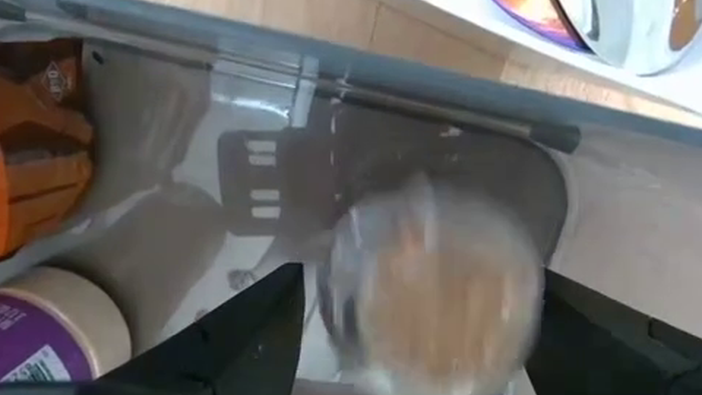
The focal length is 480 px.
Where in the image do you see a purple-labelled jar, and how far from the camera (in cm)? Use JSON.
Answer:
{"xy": [5, 343], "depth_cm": 11.0}

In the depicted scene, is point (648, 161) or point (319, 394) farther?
point (319, 394)

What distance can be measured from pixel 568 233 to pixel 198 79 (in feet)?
0.363

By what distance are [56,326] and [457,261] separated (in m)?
0.106

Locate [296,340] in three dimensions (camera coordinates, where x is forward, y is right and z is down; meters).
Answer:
(0.096, -0.011, 0.029)

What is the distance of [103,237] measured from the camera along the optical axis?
14.0 centimetres

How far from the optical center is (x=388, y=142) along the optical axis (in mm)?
130

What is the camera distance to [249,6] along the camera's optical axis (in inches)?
4.79

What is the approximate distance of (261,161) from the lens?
0.133m

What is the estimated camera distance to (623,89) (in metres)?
0.120

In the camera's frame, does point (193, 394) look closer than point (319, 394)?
Yes

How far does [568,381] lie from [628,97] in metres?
0.080

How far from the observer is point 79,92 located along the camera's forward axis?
4.96 inches

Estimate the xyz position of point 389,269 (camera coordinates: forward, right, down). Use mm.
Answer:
(78, 6, 12)

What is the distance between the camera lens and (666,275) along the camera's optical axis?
0.134m

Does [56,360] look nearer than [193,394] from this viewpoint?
No

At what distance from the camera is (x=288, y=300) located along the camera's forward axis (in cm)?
9.0

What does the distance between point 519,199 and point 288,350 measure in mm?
77
